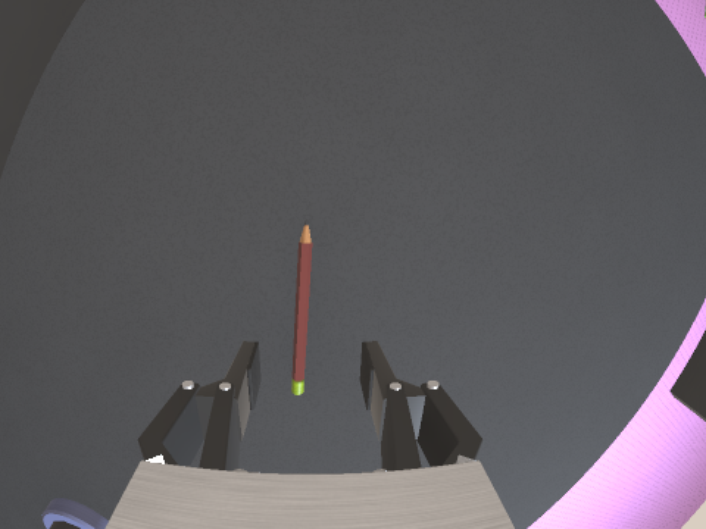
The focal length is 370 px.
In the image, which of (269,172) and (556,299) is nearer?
(269,172)

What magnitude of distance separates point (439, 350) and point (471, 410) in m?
0.058

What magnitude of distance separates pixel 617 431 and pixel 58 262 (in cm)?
47.0

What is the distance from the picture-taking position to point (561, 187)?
0.645 ft

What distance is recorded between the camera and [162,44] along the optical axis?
15.1 cm

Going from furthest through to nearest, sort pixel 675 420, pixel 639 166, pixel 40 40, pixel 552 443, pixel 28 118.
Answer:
pixel 675 420 → pixel 40 40 → pixel 552 443 → pixel 639 166 → pixel 28 118

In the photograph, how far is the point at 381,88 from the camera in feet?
0.564

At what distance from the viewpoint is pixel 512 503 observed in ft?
0.868

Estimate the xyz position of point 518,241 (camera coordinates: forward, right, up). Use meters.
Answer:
(0.201, 0.098, 0.013)

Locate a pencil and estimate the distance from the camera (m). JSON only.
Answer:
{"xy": [302, 310], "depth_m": 0.188}

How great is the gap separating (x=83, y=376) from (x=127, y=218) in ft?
0.388

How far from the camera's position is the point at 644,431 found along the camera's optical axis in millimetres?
1212

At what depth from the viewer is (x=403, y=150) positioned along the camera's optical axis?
18.1 cm

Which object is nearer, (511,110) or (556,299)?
(511,110)

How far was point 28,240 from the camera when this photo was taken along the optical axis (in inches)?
6.43

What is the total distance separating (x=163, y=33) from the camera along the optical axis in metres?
0.149

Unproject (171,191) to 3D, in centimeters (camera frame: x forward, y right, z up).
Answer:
(17.1, -9.3, 3.8)

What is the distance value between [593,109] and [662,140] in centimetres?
8.2
